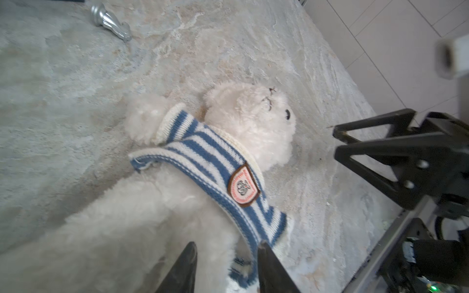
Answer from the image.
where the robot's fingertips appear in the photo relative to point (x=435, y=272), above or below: above
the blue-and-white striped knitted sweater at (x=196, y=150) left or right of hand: left
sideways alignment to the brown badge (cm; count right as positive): 1.7
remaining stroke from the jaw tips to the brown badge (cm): 5.8
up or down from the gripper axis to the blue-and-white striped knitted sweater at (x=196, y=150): up
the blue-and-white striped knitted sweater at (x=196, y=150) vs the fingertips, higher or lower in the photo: higher
